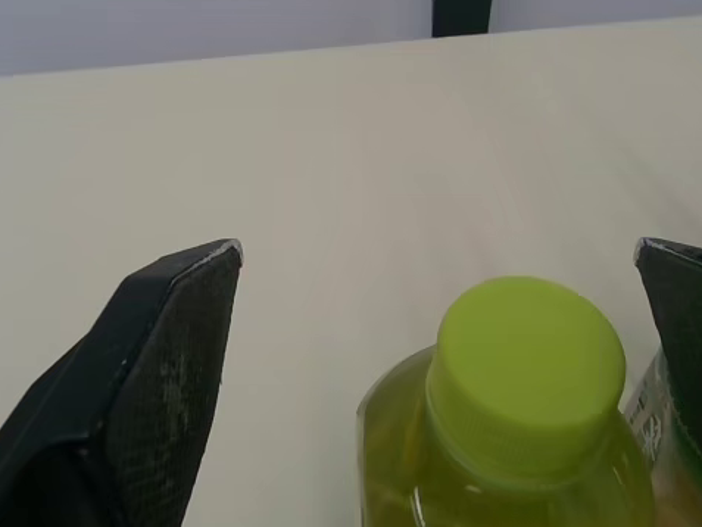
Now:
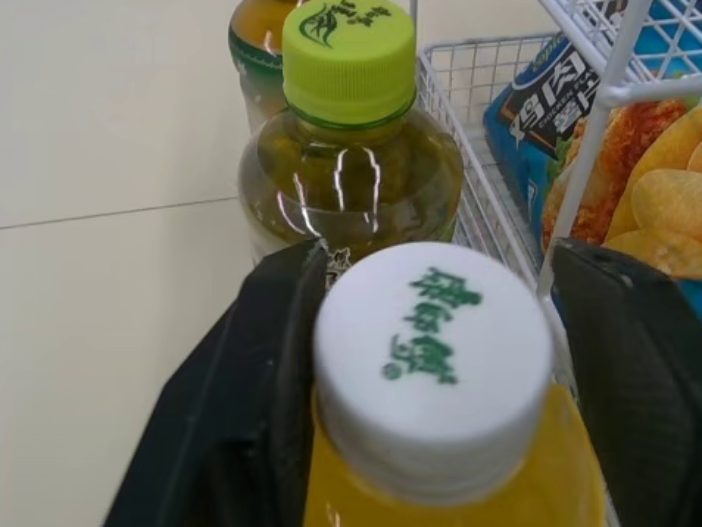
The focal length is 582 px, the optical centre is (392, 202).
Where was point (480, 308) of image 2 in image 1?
moved
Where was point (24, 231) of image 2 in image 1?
out of view
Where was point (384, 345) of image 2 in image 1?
moved
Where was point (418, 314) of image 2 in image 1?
moved
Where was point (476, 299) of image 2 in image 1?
moved
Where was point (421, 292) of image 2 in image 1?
moved
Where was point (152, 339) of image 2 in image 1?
out of view
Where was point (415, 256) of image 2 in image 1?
moved
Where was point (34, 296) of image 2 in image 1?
out of view
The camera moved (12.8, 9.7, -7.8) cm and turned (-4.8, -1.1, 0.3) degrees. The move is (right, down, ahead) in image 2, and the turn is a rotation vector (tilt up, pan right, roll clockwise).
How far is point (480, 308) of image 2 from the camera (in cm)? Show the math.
Same point in image 1: it moved, so can't triangulate
Depth by eye ≈ 7.5 cm
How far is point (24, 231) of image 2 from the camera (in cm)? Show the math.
Same point in image 1: out of view, so can't triangulate
Depth by eye ≈ 29.3 cm
